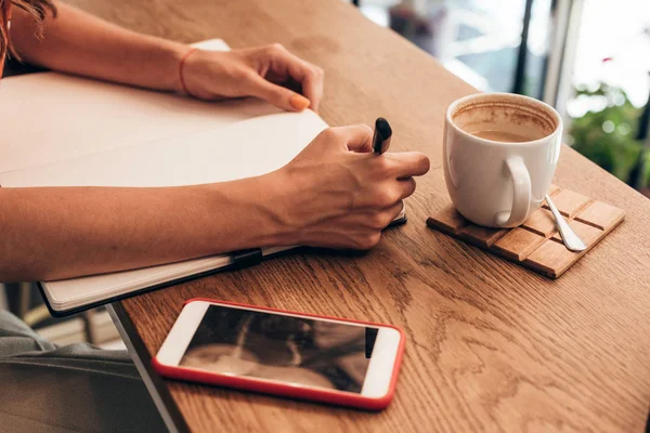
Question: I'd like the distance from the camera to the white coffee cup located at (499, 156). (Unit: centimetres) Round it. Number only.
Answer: 65

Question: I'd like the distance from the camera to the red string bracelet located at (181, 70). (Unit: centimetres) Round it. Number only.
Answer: 87

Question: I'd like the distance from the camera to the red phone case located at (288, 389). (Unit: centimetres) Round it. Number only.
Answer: 58

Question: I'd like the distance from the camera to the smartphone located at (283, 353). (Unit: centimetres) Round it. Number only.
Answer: 60

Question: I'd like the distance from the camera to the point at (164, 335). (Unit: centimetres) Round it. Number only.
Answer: 62

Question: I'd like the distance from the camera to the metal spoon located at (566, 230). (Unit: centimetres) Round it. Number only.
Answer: 69

